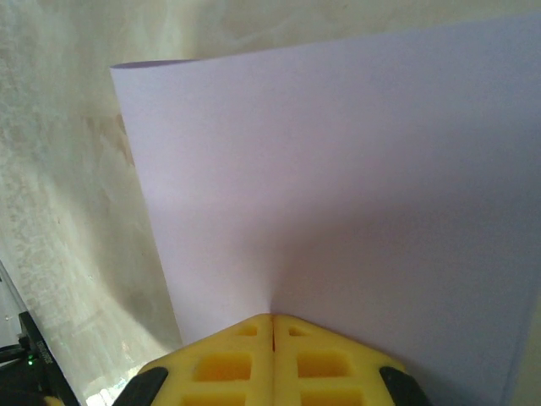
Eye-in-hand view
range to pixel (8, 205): 382 millimetres
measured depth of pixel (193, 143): 91 millimetres
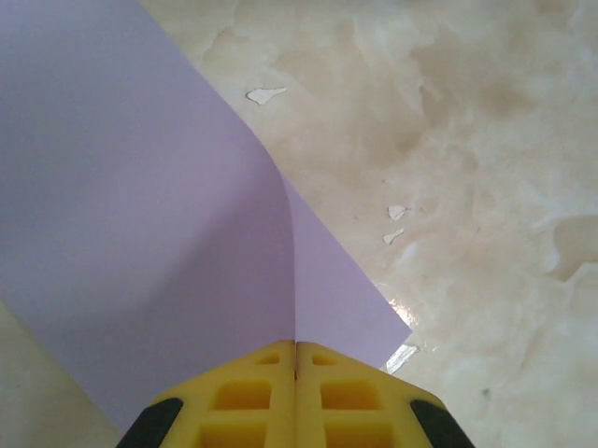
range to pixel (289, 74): 151 millimetres
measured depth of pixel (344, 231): 147 millimetres
